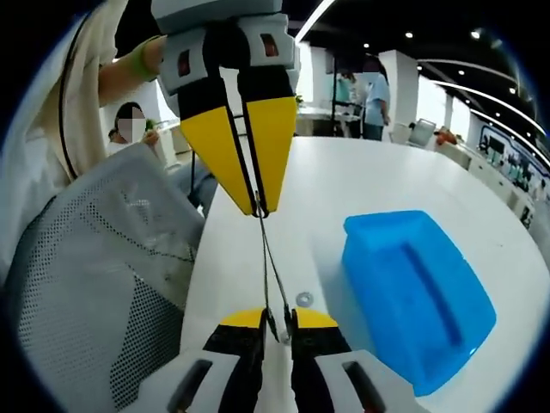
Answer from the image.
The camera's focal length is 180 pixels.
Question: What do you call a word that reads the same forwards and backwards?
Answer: A palindrome

Question: I'd like the distance from the camera to the surface at (387, 115).
Answer: Maybe 58.7 in.

Question: I'm trying to tell which is farther from the camera, the surface at (172, 117) or the person at (375, 112).
Answer: The surface at (172, 117) is deeper.

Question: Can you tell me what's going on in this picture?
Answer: Two yellow-tipped grippers hold a thin, dark, looped strand between them over a white table with a blue plastic bin on it, in a busy room with people in the background.

Question: I want the one farther from the camera, the surface at (398, 232) or the surface at (391, 200).
Answer: the surface at (391, 200)

